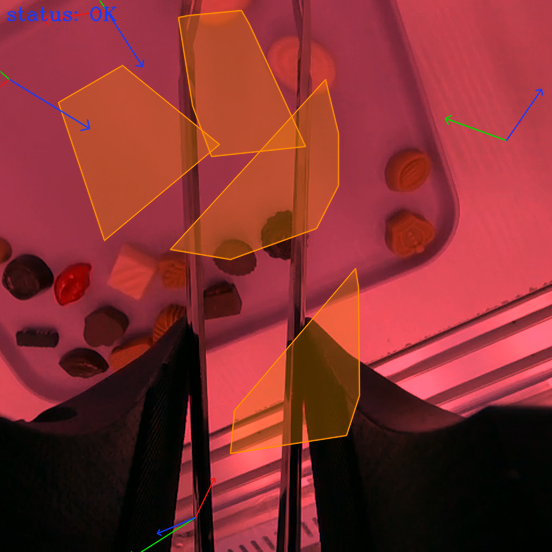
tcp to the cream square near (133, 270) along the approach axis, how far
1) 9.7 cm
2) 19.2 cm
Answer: 1
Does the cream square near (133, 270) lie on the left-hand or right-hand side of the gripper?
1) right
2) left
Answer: 2
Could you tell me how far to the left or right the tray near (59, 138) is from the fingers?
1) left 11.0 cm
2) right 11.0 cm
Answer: 1
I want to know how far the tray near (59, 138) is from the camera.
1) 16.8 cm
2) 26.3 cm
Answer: 2
